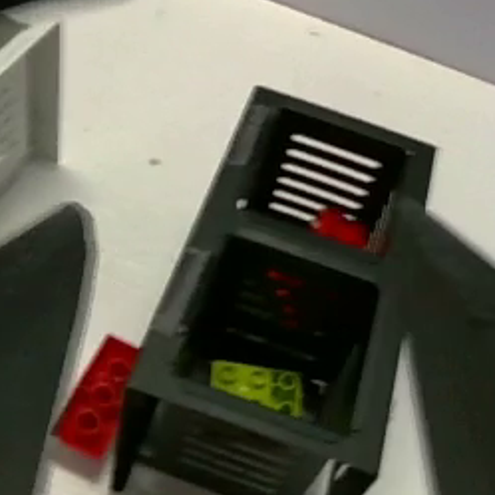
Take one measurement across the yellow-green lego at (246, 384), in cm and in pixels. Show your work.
Real span ~ 5.0 cm
Edges: (211, 377), (302, 396)
Span in the image = sqrt((302 - 211)**2 + (396 - 377)**2) = 93 px
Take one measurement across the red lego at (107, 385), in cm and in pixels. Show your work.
Real span ~ 6.0 cm
Edges: (76, 450), (128, 345)
Span in the image = sqrt((128 - 76)**2 + (450 - 345)**2) = 117 px
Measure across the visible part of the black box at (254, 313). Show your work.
Real span ~ 10.4 cm
Edges: (169, 284), (396, 363)
Span in the image = sqrt((396 - 169)**2 + (363 - 284)**2) = 240 px
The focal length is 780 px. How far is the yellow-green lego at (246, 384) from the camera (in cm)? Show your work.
Distance = focal length * real span / span in the image = 780 * 5.0 / 93 = 41.9 cm
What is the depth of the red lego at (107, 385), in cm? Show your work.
Distance = focal length * real span / span in the image = 780 * 6.0 / 117 = 40.0 cm
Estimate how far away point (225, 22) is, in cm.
66.4
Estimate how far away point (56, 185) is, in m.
0.52
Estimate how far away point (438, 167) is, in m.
0.60
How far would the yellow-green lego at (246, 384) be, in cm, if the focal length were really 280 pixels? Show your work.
Distance = focal length * real span / span in the image = 280 * 5.0 / 93 = 15.1 cm
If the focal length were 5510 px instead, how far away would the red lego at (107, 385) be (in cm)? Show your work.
Distance = focal length * real span / span in the image = 5510 * 6.0 / 117 = 282.6 cm
